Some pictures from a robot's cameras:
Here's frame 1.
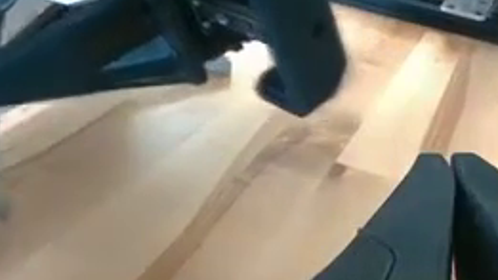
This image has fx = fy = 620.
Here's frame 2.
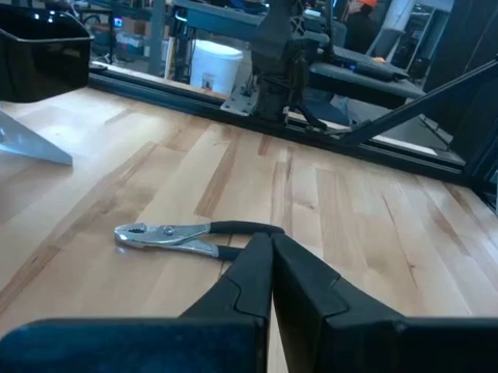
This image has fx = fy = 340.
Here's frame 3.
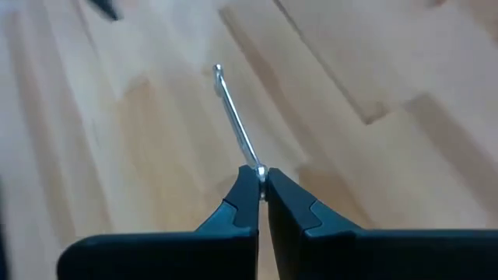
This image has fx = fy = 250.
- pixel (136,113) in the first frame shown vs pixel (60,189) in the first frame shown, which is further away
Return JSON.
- {"answer": "pixel (136,113) in the first frame shown"}
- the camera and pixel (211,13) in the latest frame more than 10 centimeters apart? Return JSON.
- {"answer": true}
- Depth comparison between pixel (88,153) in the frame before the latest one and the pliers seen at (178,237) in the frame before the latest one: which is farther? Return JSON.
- {"answer": "pixel (88,153) in the frame before the latest one"}
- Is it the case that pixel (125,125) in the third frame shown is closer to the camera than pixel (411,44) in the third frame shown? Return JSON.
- {"answer": false}
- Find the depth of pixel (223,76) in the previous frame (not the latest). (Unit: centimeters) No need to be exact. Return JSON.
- {"answer_cm": 264}
